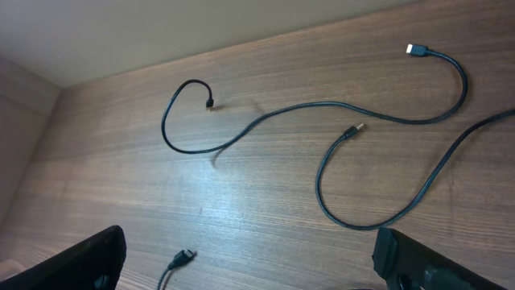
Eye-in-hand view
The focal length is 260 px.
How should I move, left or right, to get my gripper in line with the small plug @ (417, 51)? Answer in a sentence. Relative to the gripper, the small plug @ (417, 51) is on the right.
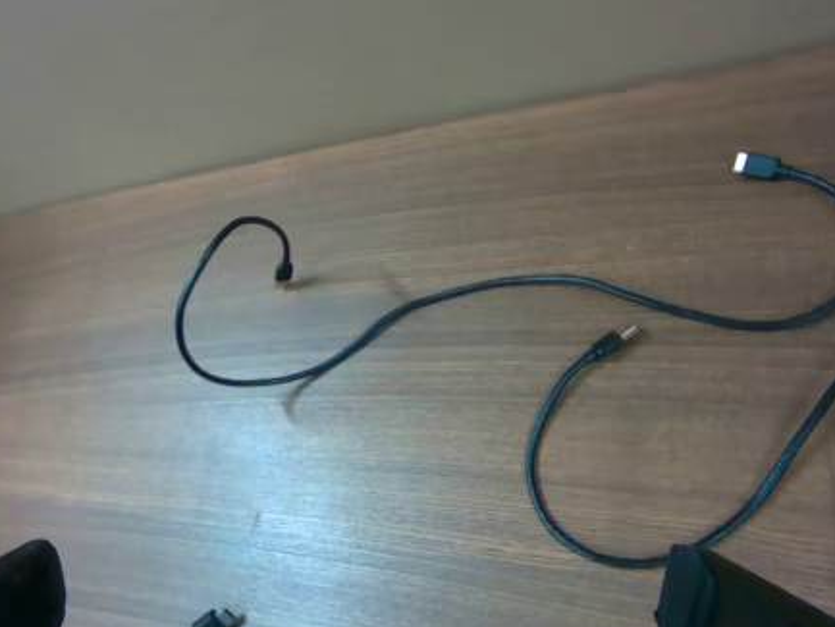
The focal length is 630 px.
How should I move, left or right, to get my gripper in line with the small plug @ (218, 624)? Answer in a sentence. Relative to the gripper, the small plug @ (218, 624) is on the left.
